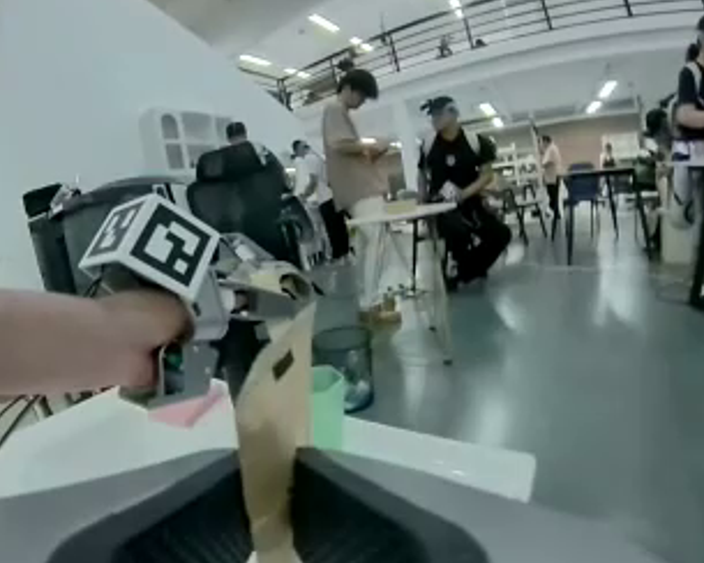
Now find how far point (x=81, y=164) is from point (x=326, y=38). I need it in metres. 6.99 m
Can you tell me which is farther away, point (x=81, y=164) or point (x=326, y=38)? point (x=326, y=38)
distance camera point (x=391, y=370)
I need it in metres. 1.57 m
